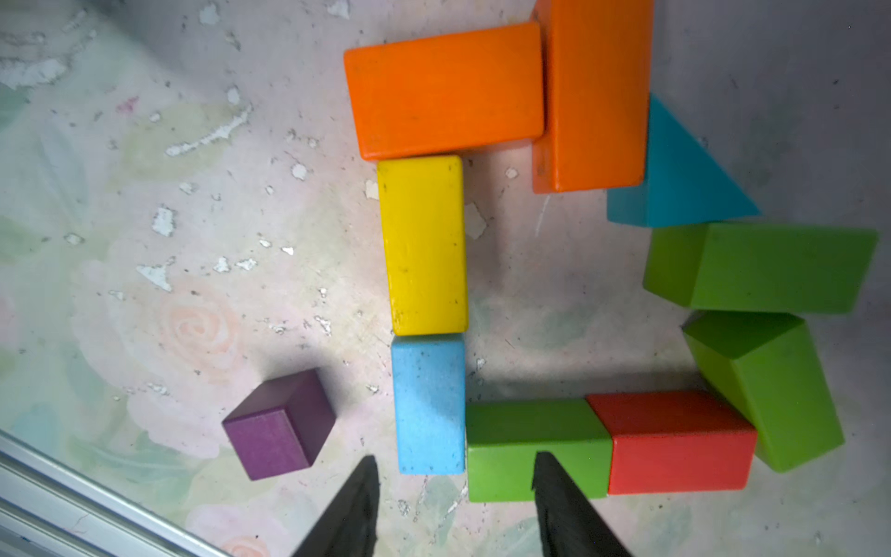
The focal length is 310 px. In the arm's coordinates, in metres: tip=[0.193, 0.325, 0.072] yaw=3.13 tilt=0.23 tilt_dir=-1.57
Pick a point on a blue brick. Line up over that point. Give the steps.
Blue brick: at (429, 405)
Going straight down, the gripper lands at: (449, 401)
Gap right in the picture ≈ -0.008 m
Gap up in the picture ≈ -0.001 m
Picture right, in the arm's axes = (cos(yaw), sin(yaw)) = (cos(3.13), sin(3.13)) = (-1.000, 0.012)
Picture up, in the arm's axes = (-sin(yaw), cos(yaw)) = (-0.012, -1.000)
Move = gap right × picture right + gap up × picture up = -0.008 × (-1.000, 0.012) + (-0.001) × (-0.012, -1.000) = (0.008, 0.001) m
Target = tip + move = (0.193, 0.325) + (0.008, 0.001) = (0.201, 0.326) m
Distance to move = √(0.008² + 0.001²) = 0.008 m
Lined up before moving (within 0.02 m)? 0.008 < 0.02, so yes
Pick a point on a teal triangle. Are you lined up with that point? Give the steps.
Teal triangle: at (675, 178)
Going straight down, the gripper lands at: (449, 401)
Gap right in the picture ≈ 0.073 m
Gap up in the picture ≈ 0.080 m
Picture right, in the arm's axes = (cos(yaw), sin(yaw)) = (cos(3.13), sin(3.13)) = (-1.000, 0.012)
Picture up, in the arm's axes = (-sin(yaw), cos(yaw)) = (-0.012, -1.000)
Move = gap right × picture right + gap up × picture up = 0.073 × (-1.000, 0.012) + 0.080 × (-0.012, -1.000) = (-0.074, -0.079) m
Target = tip + move = (0.193, 0.325) + (-0.074, -0.079) = (0.119, 0.246) m
Distance to move = √((-0.074)² + (-0.079)²) = 0.108 m
Lined up (within 0.02 m)? 0.108 ≥ 0.02, so no
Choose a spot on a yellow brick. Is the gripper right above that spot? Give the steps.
Yellow brick: at (423, 246)
Going straight down, the gripper lands at: (449, 401)
Gap right in the picture ≈ -0.010 m
Gap up in the picture ≈ 0.058 m
Picture right, in the arm's axes = (cos(yaw), sin(yaw)) = (cos(3.13), sin(3.13)) = (-1.000, 0.012)
Picture up, in the arm's axes = (-sin(yaw), cos(yaw)) = (-0.012, -1.000)
Move = gap right × picture right + gap up × picture up = -0.010 × (-1.000, 0.012) + 0.058 × (-0.012, -1.000) = (0.009, -0.058) m
Target = tip + move = (0.193, 0.325) + (0.009, -0.058) = (0.202, 0.267) m
Distance to move = √(0.009² + (-0.058)²) = 0.059 m
Lined up (within 0.02 m)? 0.059 ≥ 0.02, so no
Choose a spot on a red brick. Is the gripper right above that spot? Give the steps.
Red brick: at (675, 441)
Going straight down, the gripper lands at: (449, 401)
Gap right in the picture ≈ 0.094 m
Gap up in the picture ≈ -0.017 m
Picture right, in the arm's axes = (cos(yaw), sin(yaw)) = (cos(3.13), sin(3.13)) = (-1.000, 0.012)
Picture up, in the arm's axes = (-sin(yaw), cos(yaw)) = (-0.012, -1.000)
Move = gap right × picture right + gap up × picture up = 0.094 × (-1.000, 0.012) + (-0.017) × (-0.012, -1.000) = (-0.094, 0.018) m
Target = tip + move = (0.193, 0.325) + (-0.094, 0.018) = (0.099, 0.343) m
Distance to move = √((-0.094)² + 0.018²) = 0.096 m
Lined up (within 0.02 m)? 0.096 ≥ 0.02, so no
